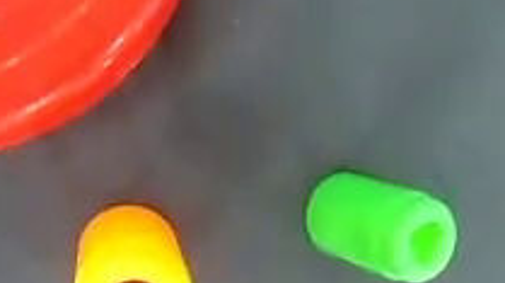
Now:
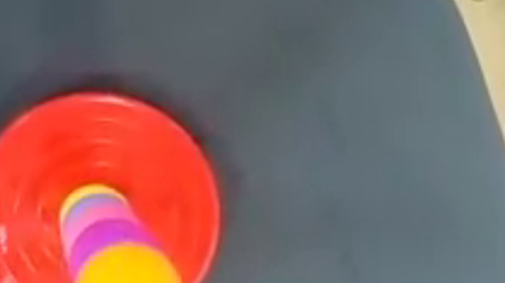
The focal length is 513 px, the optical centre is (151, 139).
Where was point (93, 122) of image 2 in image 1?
out of view
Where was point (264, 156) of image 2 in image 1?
out of view
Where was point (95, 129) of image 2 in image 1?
out of view
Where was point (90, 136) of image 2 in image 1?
out of view
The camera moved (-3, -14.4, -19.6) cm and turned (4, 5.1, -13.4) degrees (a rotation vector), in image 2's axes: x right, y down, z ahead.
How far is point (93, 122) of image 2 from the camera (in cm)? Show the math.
Match in image 1: out of view, so can't triangulate
Depth ≈ 33.2 cm
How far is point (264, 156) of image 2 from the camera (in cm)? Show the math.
Match in image 1: out of view, so can't triangulate
Depth ≈ 37.4 cm
